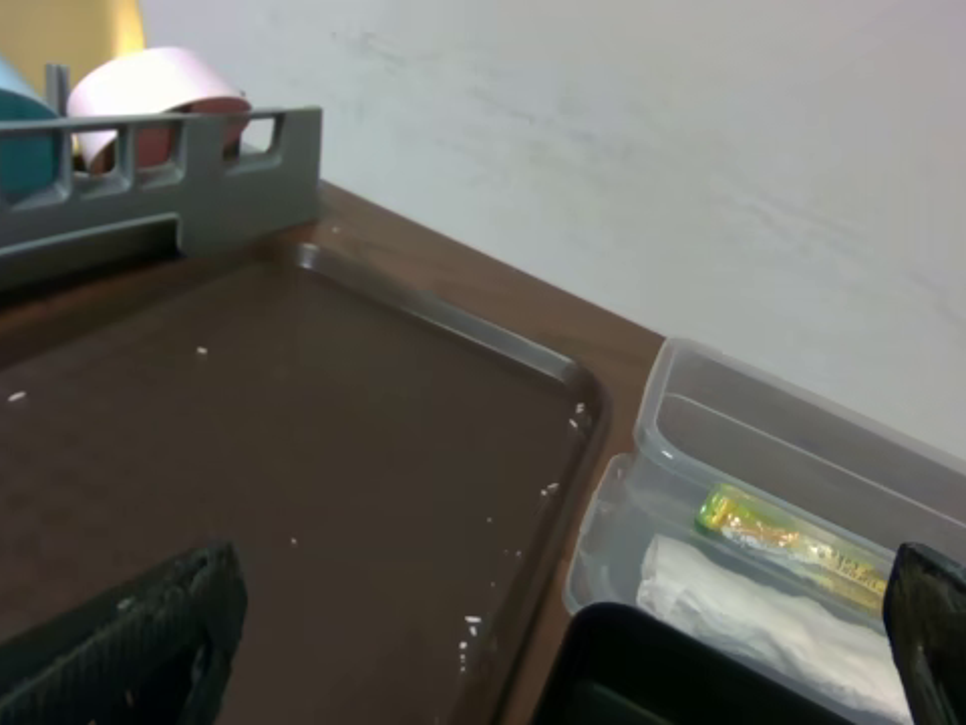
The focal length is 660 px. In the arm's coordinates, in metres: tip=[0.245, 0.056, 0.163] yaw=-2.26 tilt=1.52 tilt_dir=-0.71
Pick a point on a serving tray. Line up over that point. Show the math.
Serving tray: pixel (220, 464)
Spot straight below the gripper: below the picture
Gap right in the picture ≈ -0.123 m
Gap up in the picture ≈ 0.185 m
Picture right, in the arm's axes = (cos(yaw), sin(yaw)) = (cos(-2.26), sin(-2.26)) = (-0.636, -0.772)
Picture up, in the arm's axes = (-sin(yaw), cos(yaw)) = (0.772, -0.636)
Move = gap right · picture right + gap up · picture up = -0.123 · (-0.636, -0.772) + 0.185 · (0.772, -0.636) = (0.221, -0.023) m
New position = tip + move = (0.245, 0.056) + (0.221, -0.023) = (0.466, 0.033) m
Length of the move = √(0.221² + (-0.023)²) = 0.222 m
Already lined up (within 0.02 m)? 0.222 ≥ 0.02, so no
